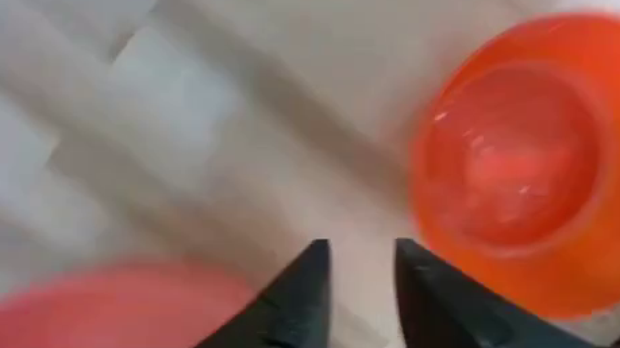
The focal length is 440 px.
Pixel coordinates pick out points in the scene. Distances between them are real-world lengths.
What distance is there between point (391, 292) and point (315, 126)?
3.52 inches

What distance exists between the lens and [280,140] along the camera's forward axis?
0.207 meters

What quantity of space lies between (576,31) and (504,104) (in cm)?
4.4

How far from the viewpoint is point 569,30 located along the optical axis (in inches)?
7.56

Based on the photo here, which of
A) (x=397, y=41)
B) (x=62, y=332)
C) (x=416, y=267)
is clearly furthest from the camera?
(x=62, y=332)

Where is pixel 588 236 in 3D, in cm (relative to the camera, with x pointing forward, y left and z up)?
(20.1, -13.2, -3.0)

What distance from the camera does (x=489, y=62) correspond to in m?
0.196

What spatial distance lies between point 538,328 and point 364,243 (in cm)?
14.9

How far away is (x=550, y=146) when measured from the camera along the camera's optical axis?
19.9 cm

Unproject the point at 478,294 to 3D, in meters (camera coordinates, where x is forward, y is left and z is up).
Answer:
(0.075, -0.029, -0.021)

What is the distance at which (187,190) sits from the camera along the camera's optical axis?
0.212 meters

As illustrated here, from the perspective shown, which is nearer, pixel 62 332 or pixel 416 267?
pixel 416 267

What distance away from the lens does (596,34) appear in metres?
0.191

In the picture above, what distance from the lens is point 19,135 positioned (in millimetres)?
212

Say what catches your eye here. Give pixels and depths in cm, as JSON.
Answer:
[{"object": "small orange bowl", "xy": [570, 162], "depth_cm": 20.0}]

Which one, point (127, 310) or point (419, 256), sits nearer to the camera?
point (419, 256)

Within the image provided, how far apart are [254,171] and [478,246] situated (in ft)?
0.369

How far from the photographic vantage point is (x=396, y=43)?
0.198 metres
